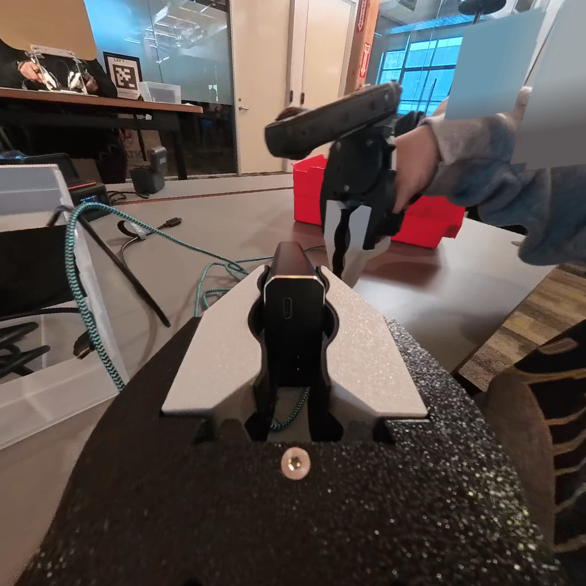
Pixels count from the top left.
Camera-to-bin at (x=47, y=396) range, in centimeters? -> I'd estimate 12.6 centimeters.
Need depth of the grey-blue sleeve at (x=494, y=190) from the camera. (Unit: centimeters) -> Estimated at 23.0 centimeters.
Please compute the straight-line distance between the grey-blue sleeve at (x=494, y=190) and the bin at (x=47, y=396). (Unit: centimeters) -> Somewhere around 36.4 centimeters.
Point (x=172, y=167) — depth, in centimeters? -> Roughly 354.8 centimeters.
Tell me the distance from the viewpoint to point (x=84, y=20). (Unit: centimeters) -> 109.5 centimeters, roughly.
